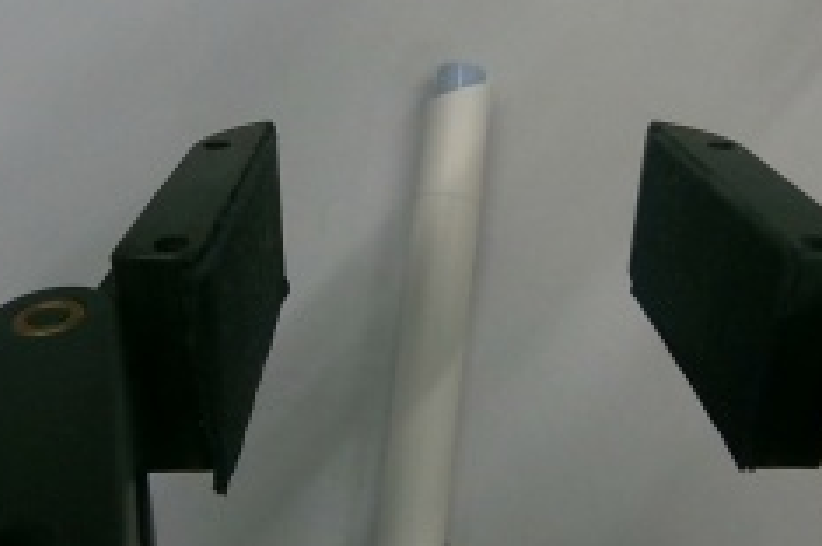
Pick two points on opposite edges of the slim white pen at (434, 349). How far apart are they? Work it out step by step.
Physical size ≈ 1.2 cm
Endpoints: (400, 346), (462, 353)
Apparent size = √((462 − 400)² + (353 − 346)²) = 62 px
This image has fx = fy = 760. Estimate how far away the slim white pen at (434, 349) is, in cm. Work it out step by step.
Distance from the camera = focal length × physical size / apparent size = 760 × 1.2 / 62 = 14.7 cm
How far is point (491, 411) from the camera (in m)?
0.152
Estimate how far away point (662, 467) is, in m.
0.152
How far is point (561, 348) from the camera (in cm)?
15.6
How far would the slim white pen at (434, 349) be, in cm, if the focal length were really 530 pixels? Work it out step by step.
Distance from the camera = focal length × physical size / apparent size = 530 × 1.2 / 62 = 10.3 cm
